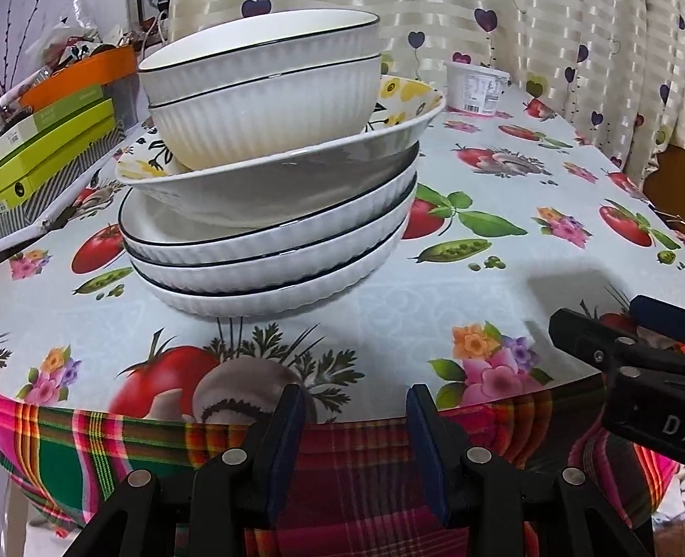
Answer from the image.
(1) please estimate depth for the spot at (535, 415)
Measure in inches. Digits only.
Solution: 4.6
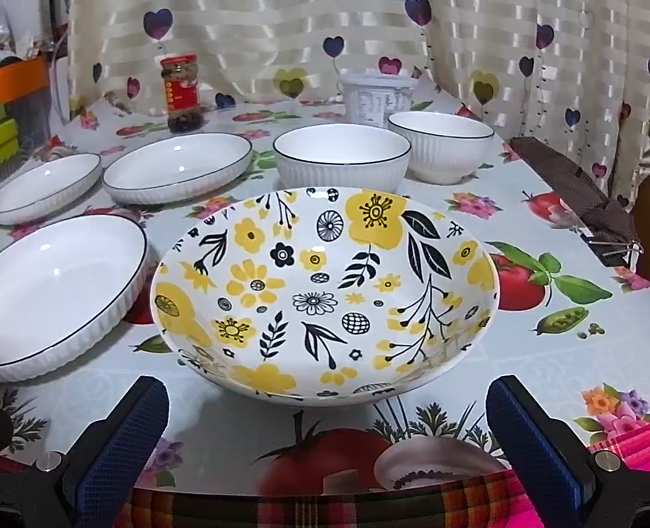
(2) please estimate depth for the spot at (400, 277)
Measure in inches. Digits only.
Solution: 9.6
